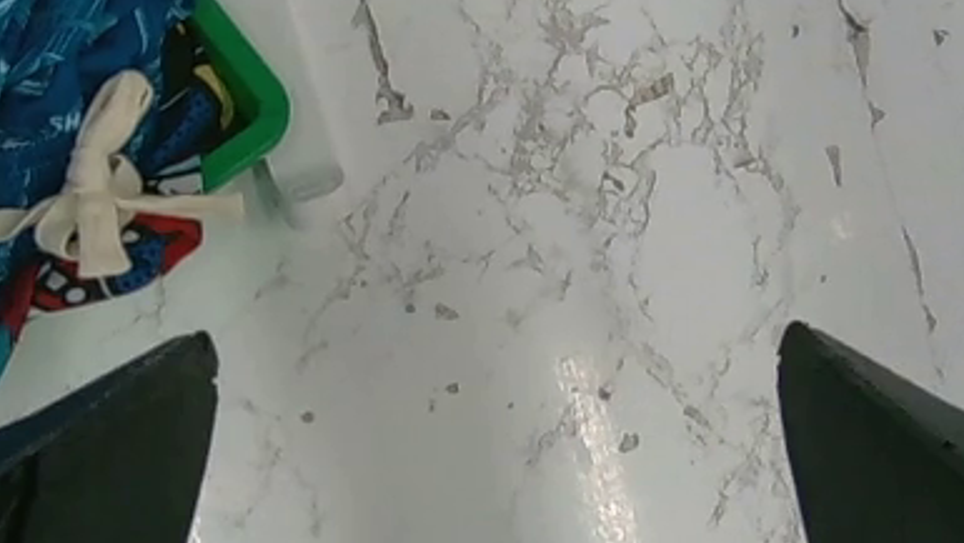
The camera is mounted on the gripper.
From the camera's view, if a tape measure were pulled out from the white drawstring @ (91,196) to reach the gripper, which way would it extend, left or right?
Right
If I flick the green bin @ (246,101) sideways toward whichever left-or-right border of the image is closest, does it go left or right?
Left
